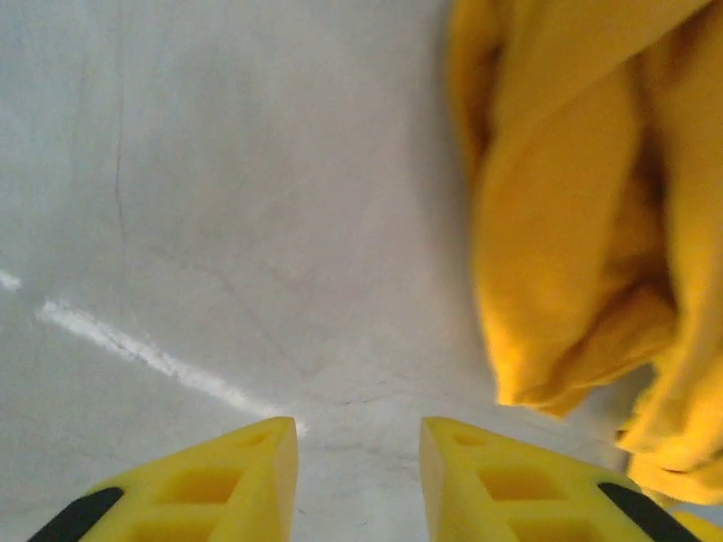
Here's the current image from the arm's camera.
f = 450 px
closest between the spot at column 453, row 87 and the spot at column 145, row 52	the spot at column 145, row 52
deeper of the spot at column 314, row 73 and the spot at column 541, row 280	the spot at column 541, row 280
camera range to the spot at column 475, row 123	7 in
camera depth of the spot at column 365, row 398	8 in
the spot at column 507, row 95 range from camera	6 in
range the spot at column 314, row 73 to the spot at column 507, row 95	3 in
